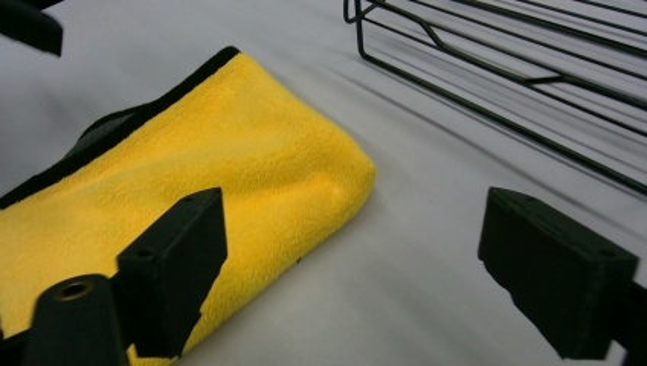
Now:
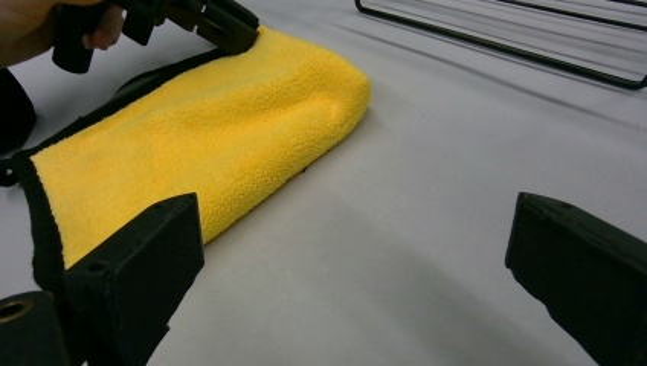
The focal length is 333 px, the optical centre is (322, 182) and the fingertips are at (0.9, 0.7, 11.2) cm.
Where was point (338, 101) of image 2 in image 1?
[339, 185]
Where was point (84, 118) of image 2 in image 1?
[39, 176]
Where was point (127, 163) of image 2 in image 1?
[93, 241]
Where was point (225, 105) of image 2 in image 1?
[209, 181]
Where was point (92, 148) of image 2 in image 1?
[49, 217]
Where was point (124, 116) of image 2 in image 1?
[87, 177]
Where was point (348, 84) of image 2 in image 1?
[352, 171]
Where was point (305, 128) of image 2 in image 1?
[303, 219]
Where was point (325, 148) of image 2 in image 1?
[323, 238]
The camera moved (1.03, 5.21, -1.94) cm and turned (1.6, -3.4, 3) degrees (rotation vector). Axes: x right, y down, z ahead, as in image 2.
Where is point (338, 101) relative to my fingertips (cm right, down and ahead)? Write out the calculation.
Same point in image 1: (339, 185)
Lens distortion: small
Without the rotation = (339, 185) rotated by (-1.6, 3.4, -3) degrees = (359, 193)
Parallax in y = 193 - 101 = 92 px
Pixels from centre = 193 - 182 = 11 px
Depth = (focal length * move down - pixels from centre * move ahead) / parallax = (333 * 5.21 - 11 * (-1.94)) / 92 = (1734.93 - (-21.34)) / 92 = 1756.27 / 92 = 19.1 cm
Right of the camera = (x - centre x) * depth / focal length = (338 - 322) * 19.1 / 333 = 0.9 cm
Down from the camera = (y - centre y) * depth / focal length = (101 - 182) * 19.1 / 333 = -4.6 cm
From the fingertips = (right, down, depth) - fingertips = (0.9, -4.6, 19.1) - (0.9, 0.7, 11.2) = (0.0, -5.3, 7.9) cm
Between the fingers? no
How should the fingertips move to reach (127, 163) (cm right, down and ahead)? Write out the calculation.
Same point in image 1: (93, 241)
Lens distortion: small
Without the rotation = (93, 241) rotated by (-1.6, 3.4, -3) degrees = (123, 259)
Parallax in y = 259 - 163 = 96 px
Pixels from centre = 259 - 182 = 77 px
Depth = (focal length * move down - pixels from centre * move ahead) / parallax = (333 * 5.21 - 77 * (-1.94)) / 96 = (1734.93 - (-149.38)) / 96 = 1884.31 / 96 = 19.6 cm
Right of the camera = (x - centre x) * depth / focal length = (127 - 322) * 19.6 / 333 = -11.5 cm
Down from the camera = (y - centre y) * depth / focal length = (163 - 182) * 19.6 / 333 = -1.1 cm
From the fingertips = (right, down, depth) - fingertips = (-11.5, -1.1, 19.6) - (0.9, 0.7, 11.2) = (-12.4, -1.8, 8.4) cm
Between the fingers? no
